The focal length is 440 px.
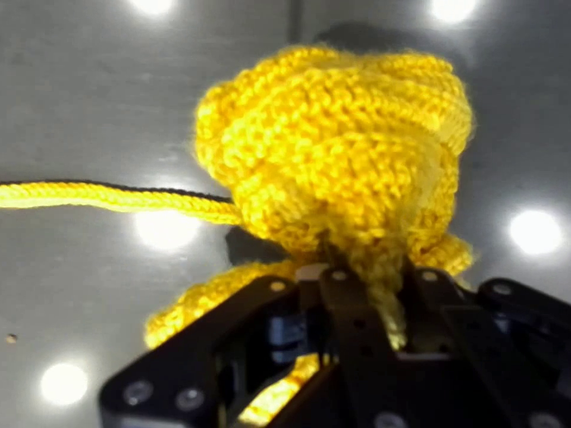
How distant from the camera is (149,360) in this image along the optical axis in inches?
3.60

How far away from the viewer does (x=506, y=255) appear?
26.8 cm

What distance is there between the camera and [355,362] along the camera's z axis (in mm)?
85

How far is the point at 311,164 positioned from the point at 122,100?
0.159 metres

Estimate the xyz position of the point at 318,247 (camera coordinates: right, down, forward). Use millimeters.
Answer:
(11, 11, 145)

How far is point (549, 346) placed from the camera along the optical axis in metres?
0.109

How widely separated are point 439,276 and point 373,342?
0.048 m

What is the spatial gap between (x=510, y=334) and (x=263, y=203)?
0.274 feet

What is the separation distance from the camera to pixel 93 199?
262mm

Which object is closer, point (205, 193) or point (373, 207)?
point (373, 207)

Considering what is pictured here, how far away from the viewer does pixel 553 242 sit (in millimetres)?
266

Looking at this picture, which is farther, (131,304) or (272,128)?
(131,304)

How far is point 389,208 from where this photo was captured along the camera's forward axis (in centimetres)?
13.6

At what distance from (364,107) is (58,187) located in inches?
7.93

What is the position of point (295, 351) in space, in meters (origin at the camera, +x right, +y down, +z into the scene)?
(0.003, 0.039, 0.123)

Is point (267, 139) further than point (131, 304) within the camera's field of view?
No

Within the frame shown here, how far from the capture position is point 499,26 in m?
0.241
